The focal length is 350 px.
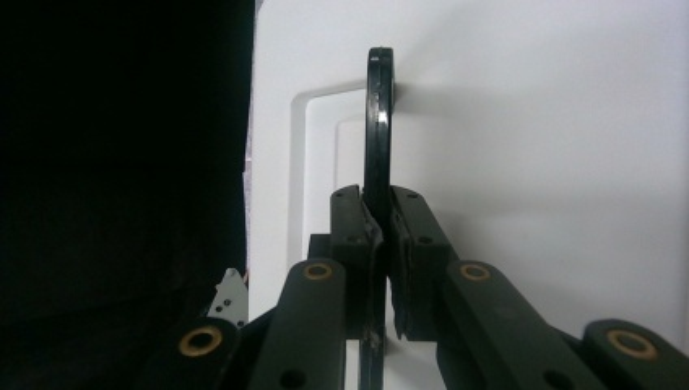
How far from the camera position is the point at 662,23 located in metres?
0.107

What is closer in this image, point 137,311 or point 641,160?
point 641,160

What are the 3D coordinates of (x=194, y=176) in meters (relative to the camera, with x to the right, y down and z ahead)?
(-0.437, -0.058, 1.033)

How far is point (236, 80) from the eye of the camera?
1073 mm

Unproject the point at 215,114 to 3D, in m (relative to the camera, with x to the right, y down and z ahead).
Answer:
(-0.377, -0.240, 1.039)

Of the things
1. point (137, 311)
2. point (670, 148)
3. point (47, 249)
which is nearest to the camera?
point (670, 148)

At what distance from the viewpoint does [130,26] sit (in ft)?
2.858

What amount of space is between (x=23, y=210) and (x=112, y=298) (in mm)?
289

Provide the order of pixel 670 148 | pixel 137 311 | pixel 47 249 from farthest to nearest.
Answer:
1. pixel 137 311
2. pixel 47 249
3. pixel 670 148

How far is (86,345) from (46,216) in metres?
0.334

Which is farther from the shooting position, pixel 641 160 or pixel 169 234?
pixel 169 234

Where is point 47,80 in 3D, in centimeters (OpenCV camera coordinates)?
(-66.1, -25.9, 78.3)

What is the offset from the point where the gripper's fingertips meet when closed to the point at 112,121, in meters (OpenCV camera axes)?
(-0.582, -0.195, 0.759)

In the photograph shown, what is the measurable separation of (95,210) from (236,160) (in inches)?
15.53

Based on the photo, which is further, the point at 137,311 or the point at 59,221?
the point at 137,311

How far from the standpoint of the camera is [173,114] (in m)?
0.962

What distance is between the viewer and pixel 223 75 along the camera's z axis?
1.046m

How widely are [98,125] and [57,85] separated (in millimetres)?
112

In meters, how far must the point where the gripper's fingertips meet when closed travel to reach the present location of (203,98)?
1.030

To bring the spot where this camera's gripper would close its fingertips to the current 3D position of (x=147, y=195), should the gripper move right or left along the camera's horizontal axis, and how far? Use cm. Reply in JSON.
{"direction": "left", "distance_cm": 54.1}

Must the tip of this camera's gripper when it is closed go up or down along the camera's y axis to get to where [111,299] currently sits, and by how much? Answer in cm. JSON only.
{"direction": "down", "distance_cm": 26.0}

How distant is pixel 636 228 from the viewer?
113 millimetres

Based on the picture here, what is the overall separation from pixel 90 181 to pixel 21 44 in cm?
31.4

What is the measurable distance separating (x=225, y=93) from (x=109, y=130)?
1.067ft

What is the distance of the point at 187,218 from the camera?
1.030 meters

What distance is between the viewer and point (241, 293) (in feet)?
0.824

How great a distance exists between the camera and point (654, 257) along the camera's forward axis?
0.110 m
